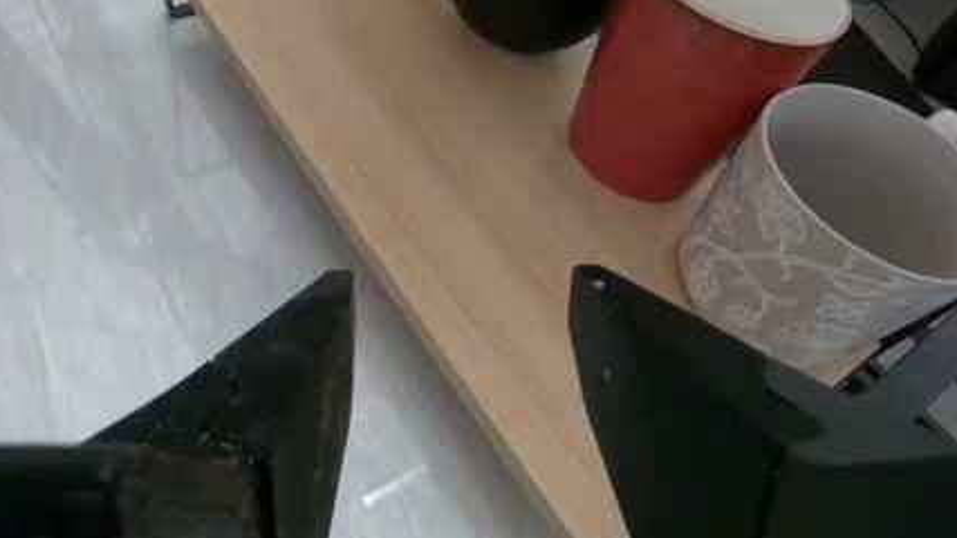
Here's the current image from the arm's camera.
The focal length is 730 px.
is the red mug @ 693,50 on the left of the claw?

No

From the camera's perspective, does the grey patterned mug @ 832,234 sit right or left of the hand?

right

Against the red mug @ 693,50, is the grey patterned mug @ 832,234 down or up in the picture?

down

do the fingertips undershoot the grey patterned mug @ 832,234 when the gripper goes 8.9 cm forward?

Yes

